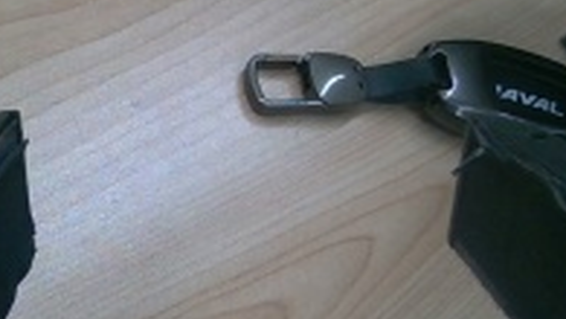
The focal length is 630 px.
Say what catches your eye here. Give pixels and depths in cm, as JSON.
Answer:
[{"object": "fob", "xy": [521, 97], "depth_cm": 23.9}]

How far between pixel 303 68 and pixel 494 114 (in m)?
0.069

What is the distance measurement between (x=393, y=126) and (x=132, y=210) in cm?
10.2

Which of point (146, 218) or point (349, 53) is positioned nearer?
point (146, 218)

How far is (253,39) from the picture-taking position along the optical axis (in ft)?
0.726

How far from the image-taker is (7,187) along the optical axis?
0.309ft

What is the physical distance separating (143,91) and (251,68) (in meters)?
0.037

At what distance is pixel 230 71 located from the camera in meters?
0.211

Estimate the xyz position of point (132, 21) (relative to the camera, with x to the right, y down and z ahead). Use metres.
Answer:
(-0.050, -0.045, 0.202)

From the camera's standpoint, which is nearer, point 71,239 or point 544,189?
point 544,189

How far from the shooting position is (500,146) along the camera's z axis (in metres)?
0.097

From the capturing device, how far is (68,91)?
0.182m

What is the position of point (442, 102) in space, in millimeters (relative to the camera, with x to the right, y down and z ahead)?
(54, -19, 226)

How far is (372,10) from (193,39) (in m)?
0.080

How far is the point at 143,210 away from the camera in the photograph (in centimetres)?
17.6

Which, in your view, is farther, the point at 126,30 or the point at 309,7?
the point at 309,7

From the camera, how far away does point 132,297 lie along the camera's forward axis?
0.164m

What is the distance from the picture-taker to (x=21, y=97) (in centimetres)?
17.4
